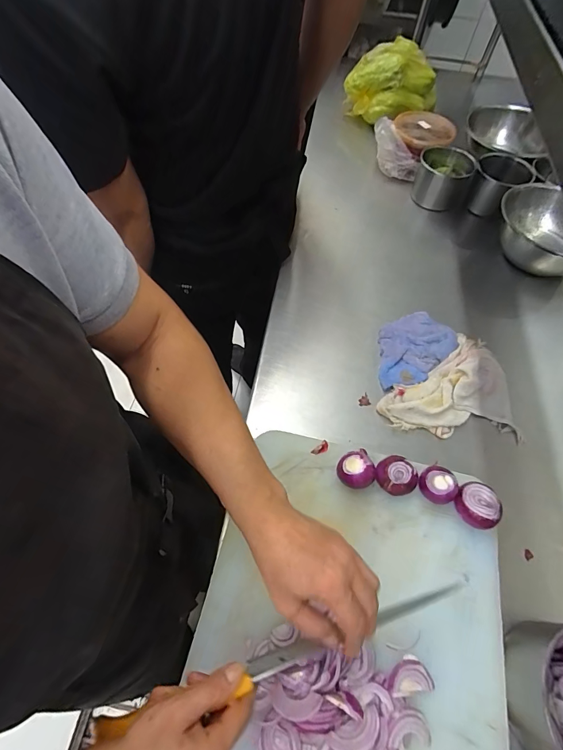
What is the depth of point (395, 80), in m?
0.925
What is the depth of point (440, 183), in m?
0.824
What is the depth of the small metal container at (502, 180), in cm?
84.9
